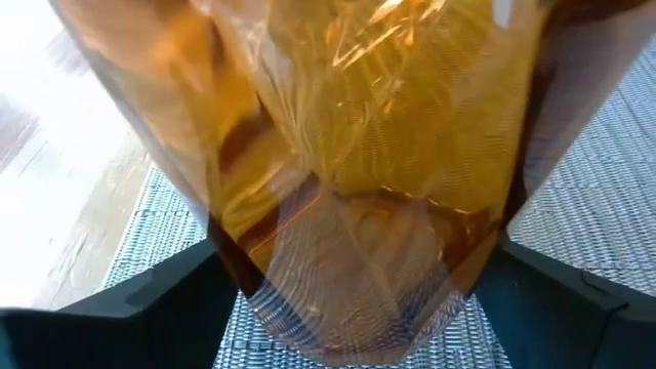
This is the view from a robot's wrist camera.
How much distance separates the camera from the surface at x=555, y=299? I need it in m. 0.070 meters.
Depth of the surface at x=224, y=269 from the viewer? I need it in m. 0.089 meters.
Q: distance between the surface at x=555, y=299 and the surface at x=564, y=350? I need it in m. 0.010 meters.
distance from the surface at x=518, y=337 to the surface at x=596, y=287? I need it in m. 0.023 meters.
Is the distance from the camera to the surface at x=4, y=161 smaller than the distance from the camera to the surface at x=518, y=337? Answer yes or no. No.
What's the range from the camera to the surface at x=596, y=287? I need it in m. 0.068 meters.
does the surface at x=564, y=350 sit further than 0.05 meters away from the lens
Answer yes or no. Yes.
